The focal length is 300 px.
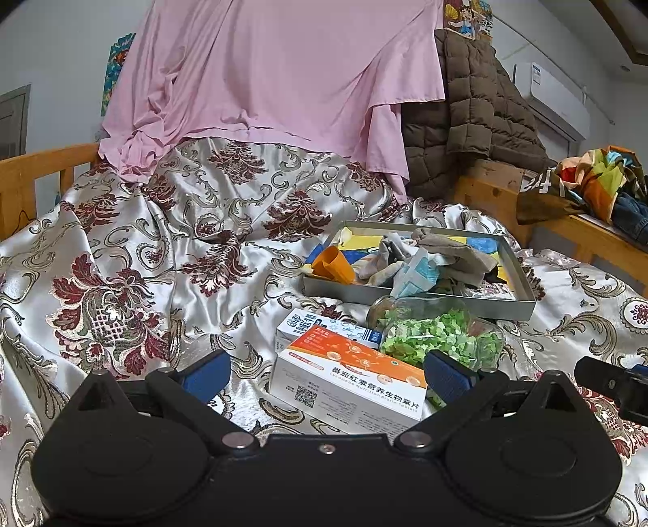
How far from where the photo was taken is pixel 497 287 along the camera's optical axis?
1.395 ft

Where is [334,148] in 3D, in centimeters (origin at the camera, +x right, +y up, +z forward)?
(2.5, 48.2, 103.8)

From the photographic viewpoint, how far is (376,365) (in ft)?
0.852

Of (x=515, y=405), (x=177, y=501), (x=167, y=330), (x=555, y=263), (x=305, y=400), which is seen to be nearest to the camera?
(x=177, y=501)

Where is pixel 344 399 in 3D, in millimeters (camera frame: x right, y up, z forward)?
(13, -92, 220)

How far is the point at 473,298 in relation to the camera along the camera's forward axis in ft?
1.232

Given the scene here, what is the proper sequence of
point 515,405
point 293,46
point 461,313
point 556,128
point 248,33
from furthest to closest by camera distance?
1. point 556,128
2. point 293,46
3. point 248,33
4. point 461,313
5. point 515,405

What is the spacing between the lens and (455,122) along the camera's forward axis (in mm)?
759

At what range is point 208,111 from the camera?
3.015ft

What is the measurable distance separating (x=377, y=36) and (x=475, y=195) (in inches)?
31.99

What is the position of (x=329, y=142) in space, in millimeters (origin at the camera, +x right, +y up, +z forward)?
(8, 508, 1043)

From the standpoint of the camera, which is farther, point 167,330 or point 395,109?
point 395,109

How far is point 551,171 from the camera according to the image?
0.531m

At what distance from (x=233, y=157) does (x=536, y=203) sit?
76.4cm

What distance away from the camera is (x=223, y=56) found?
2.808ft

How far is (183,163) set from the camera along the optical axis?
690mm

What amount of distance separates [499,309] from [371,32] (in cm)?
120.5

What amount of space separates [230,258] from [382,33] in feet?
3.882

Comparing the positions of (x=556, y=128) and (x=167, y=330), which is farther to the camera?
(x=556, y=128)

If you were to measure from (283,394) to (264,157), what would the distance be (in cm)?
68.8

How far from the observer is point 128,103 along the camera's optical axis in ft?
2.649

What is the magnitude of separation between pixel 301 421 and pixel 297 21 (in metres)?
1.295
